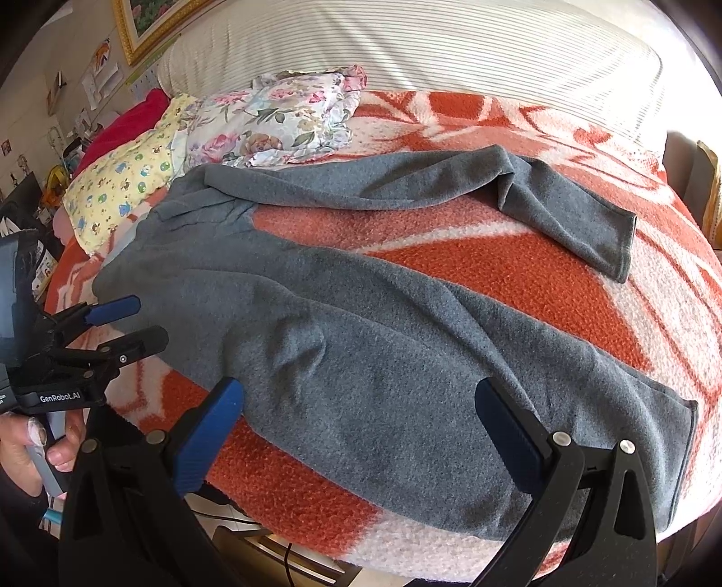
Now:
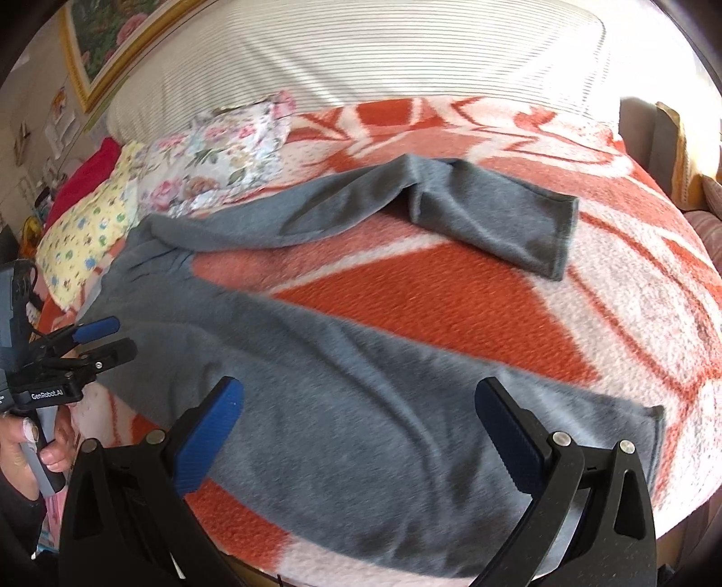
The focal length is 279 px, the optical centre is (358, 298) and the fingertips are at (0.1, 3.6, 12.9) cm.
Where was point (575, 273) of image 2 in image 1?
[632, 279]
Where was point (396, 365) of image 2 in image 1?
[508, 332]
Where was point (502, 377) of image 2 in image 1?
[594, 352]
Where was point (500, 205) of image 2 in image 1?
[573, 209]
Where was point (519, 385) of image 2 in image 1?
[606, 361]
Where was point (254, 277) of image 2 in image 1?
[329, 237]
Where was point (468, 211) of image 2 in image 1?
[547, 208]
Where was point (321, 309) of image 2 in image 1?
[424, 273]
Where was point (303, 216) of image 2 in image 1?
[387, 185]
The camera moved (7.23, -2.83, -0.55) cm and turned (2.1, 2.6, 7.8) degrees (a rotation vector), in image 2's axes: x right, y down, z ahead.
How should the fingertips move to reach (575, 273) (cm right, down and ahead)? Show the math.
Match in image 1: (632, 279)
Lens distortion: too large to triangulate
Depth ≈ 20.5 cm
Right of the camera ≈ 20.7 cm
Down from the camera ≈ -2.3 cm
Offset = (right, down, depth) − fingertips = (20.7, -2.3, 20.5) − (0.1, 3.6, 12.9) = (20.6, -5.9, 7.6) cm
Would the fingertips close on that exact spot? no
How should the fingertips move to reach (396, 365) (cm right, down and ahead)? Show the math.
Match in image 1: (508, 332)
Lens distortion: too large to triangulate
Depth ≈ 18.4 cm
Right of the camera ≈ 2.5 cm
Down from the camera ≈ 4.6 cm
Offset = (right, down, depth) − fingertips = (2.5, 4.6, 18.4) − (0.1, 3.6, 12.9) = (2.4, 1.0, 5.5) cm
Would the fingertips close on that exact spot? no
